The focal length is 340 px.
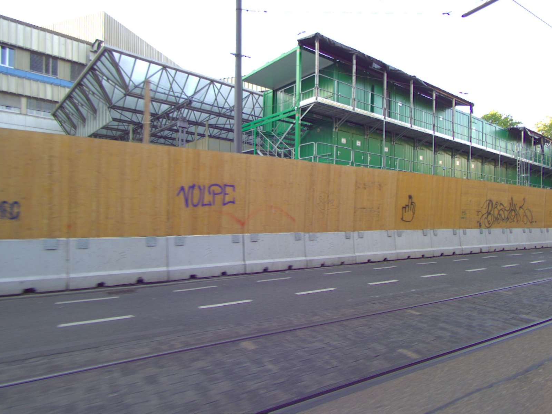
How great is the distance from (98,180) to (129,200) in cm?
72

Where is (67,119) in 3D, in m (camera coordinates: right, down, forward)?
(-16.75, -6.72, 26.47)

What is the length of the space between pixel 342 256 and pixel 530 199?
13454 millimetres

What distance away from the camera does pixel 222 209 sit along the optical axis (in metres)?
8.55

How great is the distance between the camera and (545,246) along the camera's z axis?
1731 cm

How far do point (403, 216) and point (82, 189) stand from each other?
10.3 meters

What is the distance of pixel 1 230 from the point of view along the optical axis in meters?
6.10

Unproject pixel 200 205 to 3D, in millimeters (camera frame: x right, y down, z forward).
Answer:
(-1860, -48, 8215)

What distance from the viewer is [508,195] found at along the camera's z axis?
1676cm

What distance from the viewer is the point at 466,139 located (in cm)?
2365

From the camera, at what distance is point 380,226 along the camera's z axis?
11.9m

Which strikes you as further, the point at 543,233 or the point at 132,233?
the point at 543,233

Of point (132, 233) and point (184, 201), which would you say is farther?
point (184, 201)

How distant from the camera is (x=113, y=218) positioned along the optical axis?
23.5 feet

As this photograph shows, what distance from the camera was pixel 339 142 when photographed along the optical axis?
17133 millimetres

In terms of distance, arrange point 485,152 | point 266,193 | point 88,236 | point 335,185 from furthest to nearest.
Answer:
1. point 485,152
2. point 335,185
3. point 266,193
4. point 88,236

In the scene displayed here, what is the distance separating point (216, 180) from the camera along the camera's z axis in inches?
331

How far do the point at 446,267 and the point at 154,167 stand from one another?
8314mm

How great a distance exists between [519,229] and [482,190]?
13.4 ft

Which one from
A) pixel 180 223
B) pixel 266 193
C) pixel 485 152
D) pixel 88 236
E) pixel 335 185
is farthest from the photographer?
pixel 485 152

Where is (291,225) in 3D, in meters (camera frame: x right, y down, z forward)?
(0.44, 0.50, 9.79)

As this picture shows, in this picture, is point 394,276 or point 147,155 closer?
point 147,155

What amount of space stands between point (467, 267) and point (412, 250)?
2.65 meters
